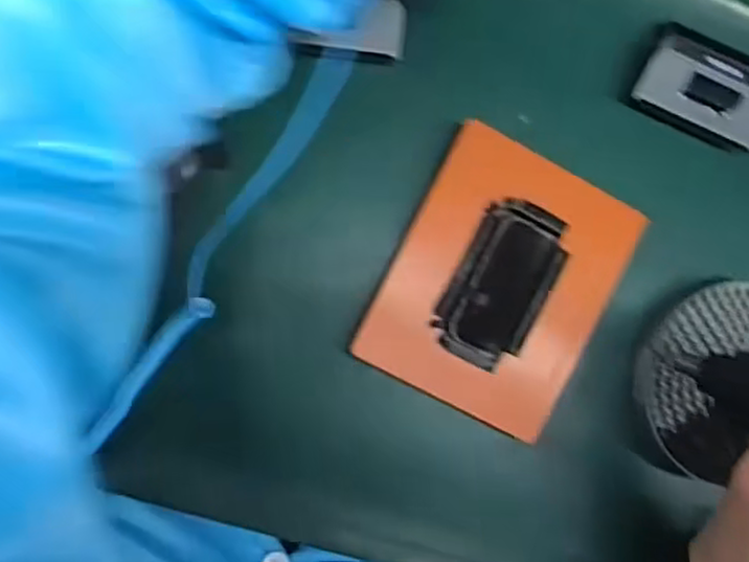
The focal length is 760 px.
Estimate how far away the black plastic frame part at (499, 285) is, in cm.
40.6
